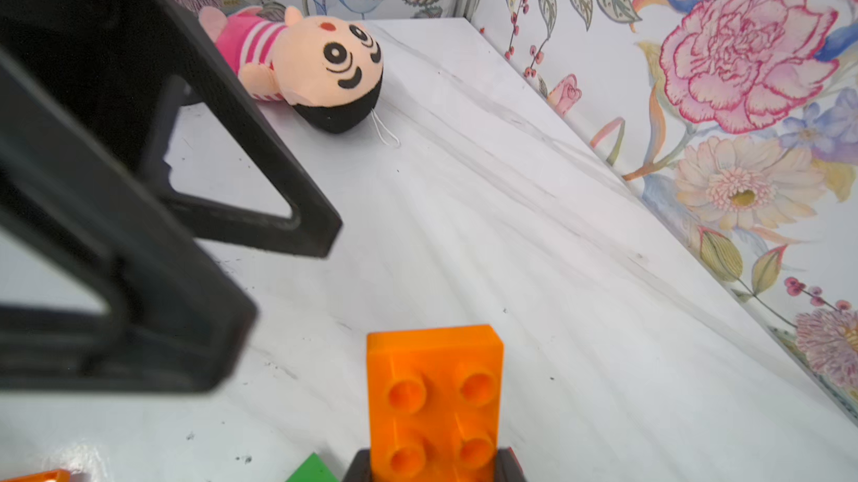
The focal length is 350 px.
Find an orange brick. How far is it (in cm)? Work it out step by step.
Position in the image: (434, 372)
Opposite edges: (370, 458), (494, 453)
Apparent size = √((494 - 370)² + (458 - 453)²) = 124 px
True size ≈ 2.9 cm
Depth = focal length × true size / apparent size = 350 × 2.9 / 124 = 8.2 cm
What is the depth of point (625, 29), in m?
0.462
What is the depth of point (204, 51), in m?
0.091
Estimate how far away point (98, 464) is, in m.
0.206
